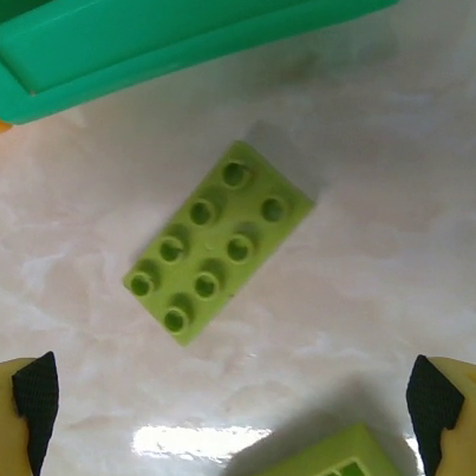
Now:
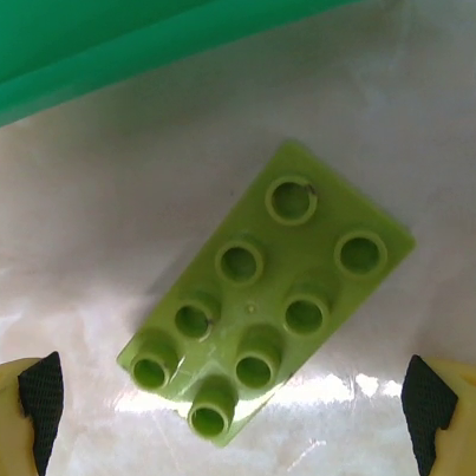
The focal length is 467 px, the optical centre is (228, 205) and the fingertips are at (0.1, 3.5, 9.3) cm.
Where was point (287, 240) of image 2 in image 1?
[231, 199]
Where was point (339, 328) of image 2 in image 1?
[263, 265]
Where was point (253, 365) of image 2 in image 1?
[204, 280]
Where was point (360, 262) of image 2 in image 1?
[273, 214]
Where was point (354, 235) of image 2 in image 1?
[268, 196]
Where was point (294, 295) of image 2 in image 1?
[233, 236]
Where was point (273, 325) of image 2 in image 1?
[219, 257]
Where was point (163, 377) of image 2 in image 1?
[148, 287]
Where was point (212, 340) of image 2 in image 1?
[181, 266]
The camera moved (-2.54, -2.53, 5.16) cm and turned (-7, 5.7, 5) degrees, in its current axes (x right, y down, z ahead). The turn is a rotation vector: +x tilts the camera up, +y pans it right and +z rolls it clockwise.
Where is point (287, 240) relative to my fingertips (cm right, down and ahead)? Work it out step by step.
Match in image 1: (231, 199)
Lens distortion: small
Without the rotation = (231, 199) rotated by (7, -5.7, -5) degrees = (181, 143)
Parallax in x = 181 − 287 = -106 px
Pixels from centre = 181 − 228 = -47 px
Depth = (focal length × move right − pixels from centre × move ahead) ÷ parallax = (467 × (-2.54) − (-47) × 5.16) ÷ (-106) = (-1186.18 − (-242.52)) ÷ (-106) = -943.66 ÷ (-106) = 8.9 cm
Right of the camera = (x − centre x) × depth ÷ focal length = (287 − 228) × 8.9 ÷ 467 = 1.1 cm
Down from the camera = (y − centre y) × depth ÷ focal length = (240 − 205) × 8.9 ÷ 467 = 0.7 cm
Offset = (right, down, depth) − fingertips = (1.1, 0.7, 8.9) − (0.1, 3.5, 9.3) = (1.0, -2.8, -0.4) cm
Would the fingertips close on that exact spot? no
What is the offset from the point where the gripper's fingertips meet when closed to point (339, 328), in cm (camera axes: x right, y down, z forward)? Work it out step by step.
Match in image 1: (263, 265)
Lens distortion: small
Without the rotation = (263, 265) rotated by (7, -5.7, -5) degrees = (219, 206)
Parallax in y = 206 − 328 = -122 px
Pixels from centre = 206 − 205 = 1 px
Depth = (focal length × move down − pixels from centre × move ahead) ÷ parallax = (467 × (-2.53) − 1 × 5.16) ÷ (-122) = (-1181.51 − 5.16) ÷ (-122) = -1186.67 ÷ (-122) = 9.7 cm
Right of the camera = (x − centre x) × depth ÷ focal length = (339 − 228) × 9.7 ÷ 467 = 2.3 cm
Down from the camera = (y − centre y) × depth ÷ focal length = (328 − 205) × 9.7 ÷ 467 = 2.6 cm
Offset = (right, down, depth) − fingertips = (2.3, 2.6, 9.7) − (0.1, 3.5, 9.3) = (2.2, -0.9, 0.4) cm
Would the fingertips close on that exact spot? maybe
